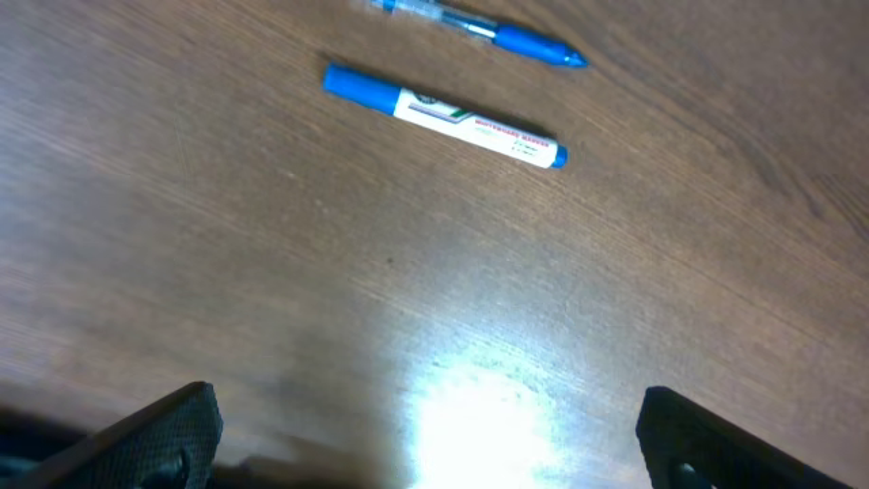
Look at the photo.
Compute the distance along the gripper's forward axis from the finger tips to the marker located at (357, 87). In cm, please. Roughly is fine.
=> approximately 16 cm
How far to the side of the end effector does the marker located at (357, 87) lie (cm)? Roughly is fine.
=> 4 cm left
